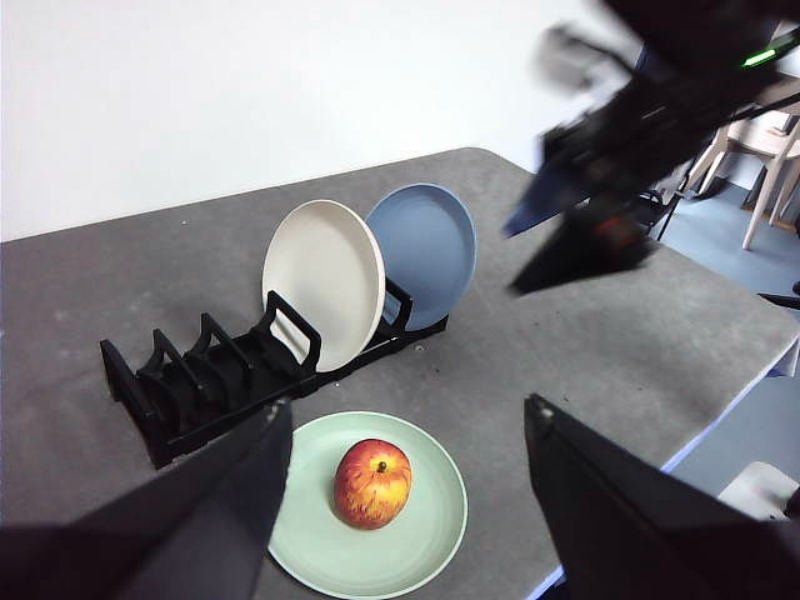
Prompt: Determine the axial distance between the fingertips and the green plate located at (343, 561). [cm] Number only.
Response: 27.7

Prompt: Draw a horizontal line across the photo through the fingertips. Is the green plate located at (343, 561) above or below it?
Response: below

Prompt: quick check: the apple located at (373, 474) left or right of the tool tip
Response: left

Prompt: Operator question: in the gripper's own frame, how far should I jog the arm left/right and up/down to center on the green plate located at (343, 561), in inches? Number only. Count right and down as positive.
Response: [-2.3, 12.6]

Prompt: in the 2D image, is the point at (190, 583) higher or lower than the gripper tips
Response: lower

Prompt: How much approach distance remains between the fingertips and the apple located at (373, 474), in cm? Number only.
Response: 30.6

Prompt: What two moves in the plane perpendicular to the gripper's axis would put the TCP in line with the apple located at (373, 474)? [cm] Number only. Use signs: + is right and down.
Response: [-3.2, 25.1]

